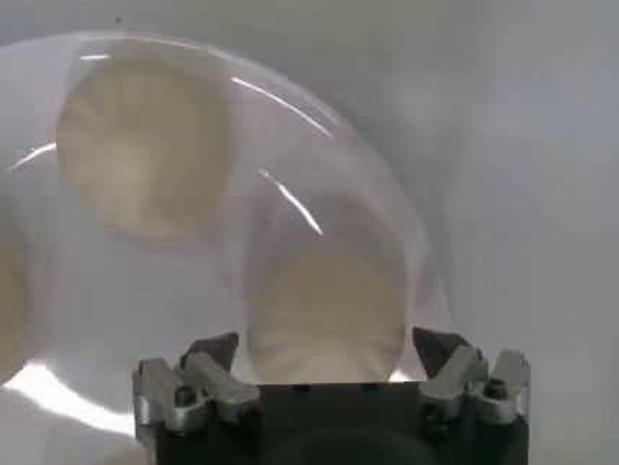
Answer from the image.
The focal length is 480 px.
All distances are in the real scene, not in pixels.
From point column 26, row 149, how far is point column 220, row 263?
Approximately 10.8 centimetres
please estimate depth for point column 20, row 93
Approximately 22.4 centimetres
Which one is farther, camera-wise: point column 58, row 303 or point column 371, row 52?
Point column 371, row 52
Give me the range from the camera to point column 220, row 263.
Approximately 24.8 centimetres
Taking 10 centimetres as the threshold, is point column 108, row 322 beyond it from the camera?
Yes
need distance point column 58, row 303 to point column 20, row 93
Approximately 10.2 centimetres
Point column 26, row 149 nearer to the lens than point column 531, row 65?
Yes
